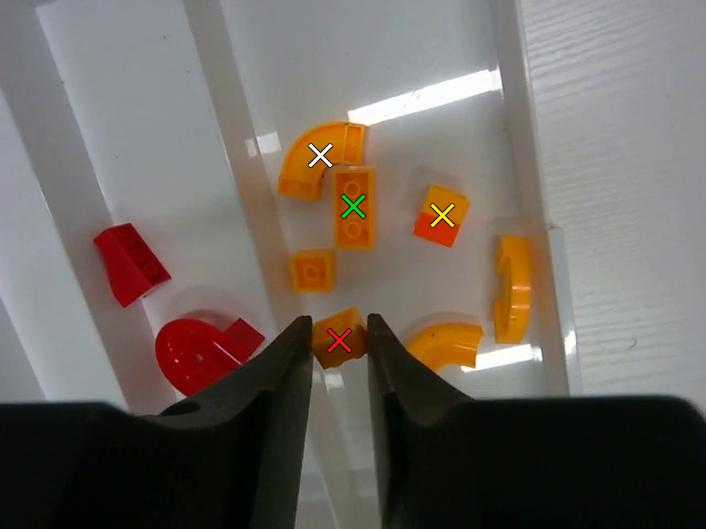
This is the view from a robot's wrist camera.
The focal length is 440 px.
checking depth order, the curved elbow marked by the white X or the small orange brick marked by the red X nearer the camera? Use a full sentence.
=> Of the curved elbow marked by the white X and the small orange brick marked by the red X, the one in front from the camera's view is the small orange brick.
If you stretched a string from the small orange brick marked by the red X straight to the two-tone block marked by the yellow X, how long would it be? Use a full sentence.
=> Measured in 3D, the distance from the small orange brick marked by the red X to the two-tone block marked by the yellow X is 6.1 cm.
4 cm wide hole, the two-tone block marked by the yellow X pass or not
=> Yes
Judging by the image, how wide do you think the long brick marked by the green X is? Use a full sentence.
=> The physical width of the long brick marked by the green X comes out to 1.6 cm.
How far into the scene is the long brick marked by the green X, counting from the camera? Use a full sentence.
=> The picture puts the long brick marked by the green X at a depth of 17.4 cm.
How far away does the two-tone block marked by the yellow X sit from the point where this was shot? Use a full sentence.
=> The two-tone block marked by the yellow X appears at a camera distance of 16.4 cm.
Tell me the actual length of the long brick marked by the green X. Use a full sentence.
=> Judging from the image, the long brick marked by the green X is about 3.2 cm long.
